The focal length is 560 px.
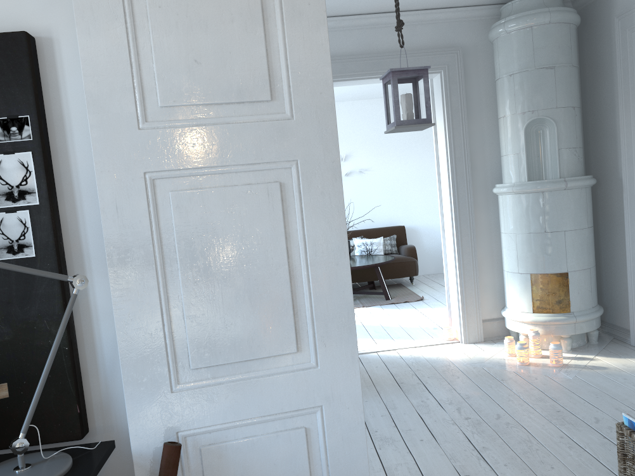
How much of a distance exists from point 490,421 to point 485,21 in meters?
3.28

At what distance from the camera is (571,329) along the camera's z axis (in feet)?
14.1

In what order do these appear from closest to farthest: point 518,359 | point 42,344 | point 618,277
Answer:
point 42,344
point 518,359
point 618,277

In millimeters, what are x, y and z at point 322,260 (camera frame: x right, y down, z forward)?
(16, 66, 1623)

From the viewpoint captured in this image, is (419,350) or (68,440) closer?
(68,440)

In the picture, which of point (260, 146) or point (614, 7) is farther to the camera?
point (614, 7)

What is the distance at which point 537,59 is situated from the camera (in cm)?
423

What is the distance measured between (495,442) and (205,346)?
6.66ft

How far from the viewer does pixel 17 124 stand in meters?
1.57

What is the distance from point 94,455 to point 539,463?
2126 mm

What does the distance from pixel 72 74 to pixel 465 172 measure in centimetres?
369

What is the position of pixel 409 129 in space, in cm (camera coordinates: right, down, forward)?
(51, -61, 316)

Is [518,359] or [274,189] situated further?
[518,359]

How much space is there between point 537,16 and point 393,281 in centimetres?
502

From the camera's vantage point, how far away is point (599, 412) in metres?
3.20

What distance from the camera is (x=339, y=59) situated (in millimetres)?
4619

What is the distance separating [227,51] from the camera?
1535mm

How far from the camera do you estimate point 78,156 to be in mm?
1637

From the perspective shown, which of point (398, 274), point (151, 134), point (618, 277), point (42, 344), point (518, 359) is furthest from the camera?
point (398, 274)

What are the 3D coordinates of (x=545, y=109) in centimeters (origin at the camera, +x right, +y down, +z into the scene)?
(172, -97, 425)

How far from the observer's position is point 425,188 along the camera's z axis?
8.83 m

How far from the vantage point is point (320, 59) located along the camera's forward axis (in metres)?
1.59

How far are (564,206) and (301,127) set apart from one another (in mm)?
3262
